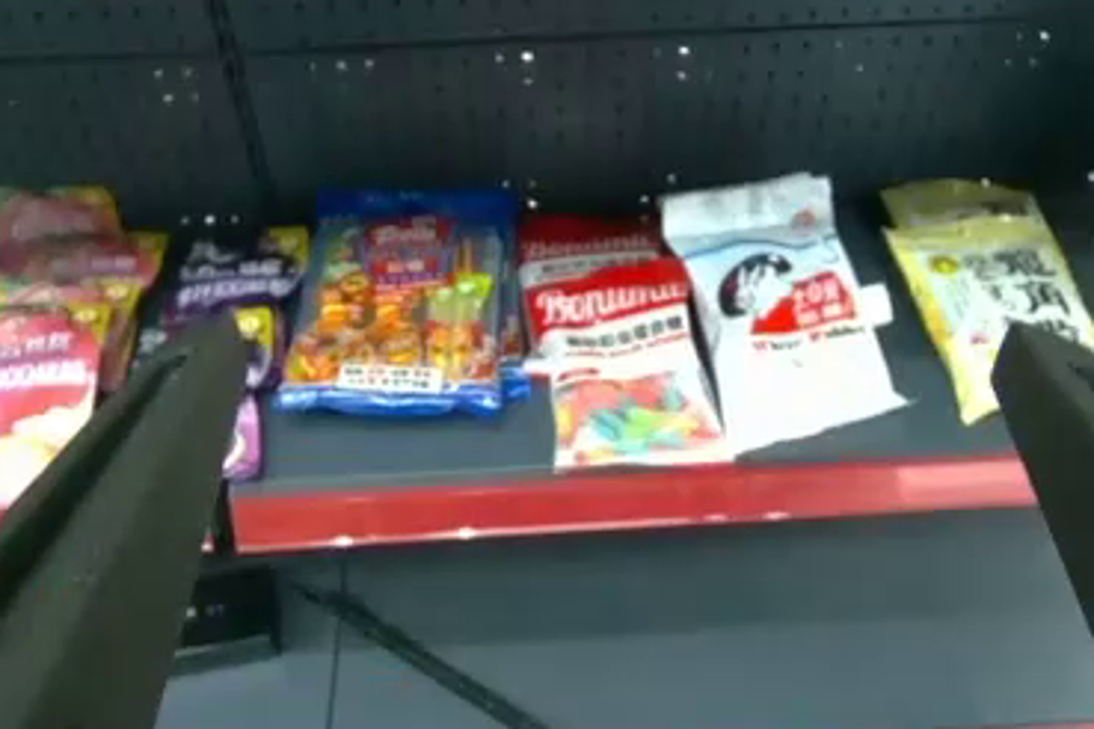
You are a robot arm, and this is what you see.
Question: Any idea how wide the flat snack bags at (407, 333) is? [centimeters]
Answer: 16.4

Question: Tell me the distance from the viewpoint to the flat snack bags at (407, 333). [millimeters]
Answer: 701

